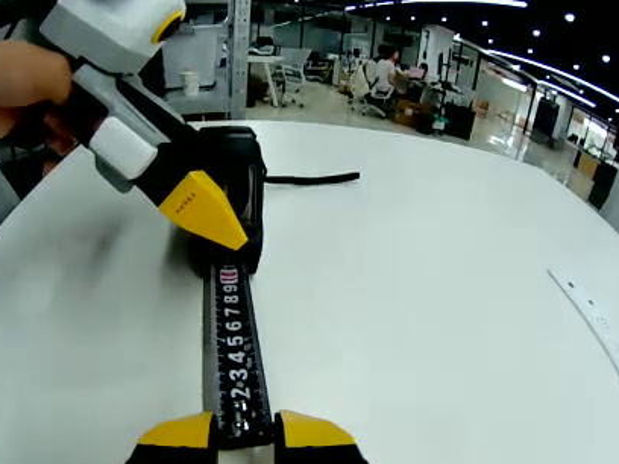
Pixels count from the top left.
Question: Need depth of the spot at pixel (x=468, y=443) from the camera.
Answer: 13 centimetres

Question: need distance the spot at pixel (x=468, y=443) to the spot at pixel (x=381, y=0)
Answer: 707 centimetres

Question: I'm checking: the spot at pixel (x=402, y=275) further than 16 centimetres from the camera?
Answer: yep

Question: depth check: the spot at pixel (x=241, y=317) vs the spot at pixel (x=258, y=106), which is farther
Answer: the spot at pixel (x=258, y=106)

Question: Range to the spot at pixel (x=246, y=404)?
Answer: 11 centimetres

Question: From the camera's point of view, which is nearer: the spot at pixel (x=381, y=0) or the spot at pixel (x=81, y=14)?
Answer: the spot at pixel (x=81, y=14)

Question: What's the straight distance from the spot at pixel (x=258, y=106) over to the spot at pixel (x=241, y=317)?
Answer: 433 centimetres

